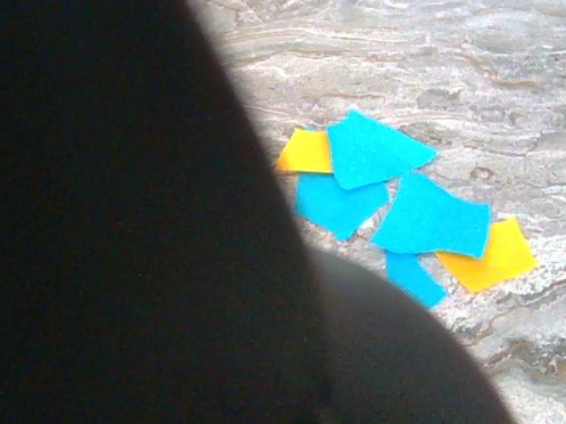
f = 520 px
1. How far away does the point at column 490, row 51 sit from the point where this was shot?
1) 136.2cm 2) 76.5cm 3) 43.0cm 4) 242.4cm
3
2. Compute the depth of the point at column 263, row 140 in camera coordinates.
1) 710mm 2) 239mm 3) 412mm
3
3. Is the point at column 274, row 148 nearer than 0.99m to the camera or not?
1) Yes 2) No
1
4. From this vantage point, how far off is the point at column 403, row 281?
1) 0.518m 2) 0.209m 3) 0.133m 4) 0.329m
4
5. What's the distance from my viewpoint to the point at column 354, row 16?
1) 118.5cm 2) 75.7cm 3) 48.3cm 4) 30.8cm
3
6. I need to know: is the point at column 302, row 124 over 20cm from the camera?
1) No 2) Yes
2
